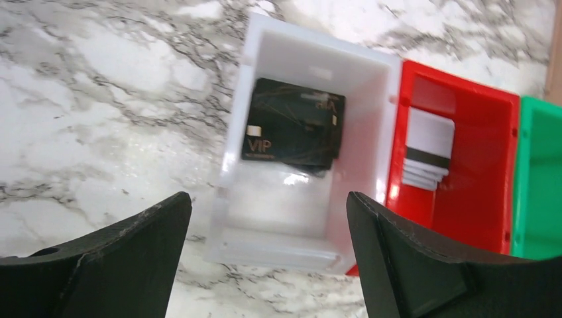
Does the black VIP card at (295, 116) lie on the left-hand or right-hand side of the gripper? right
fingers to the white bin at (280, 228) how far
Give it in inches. 5.0
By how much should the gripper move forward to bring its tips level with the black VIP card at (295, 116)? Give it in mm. 121
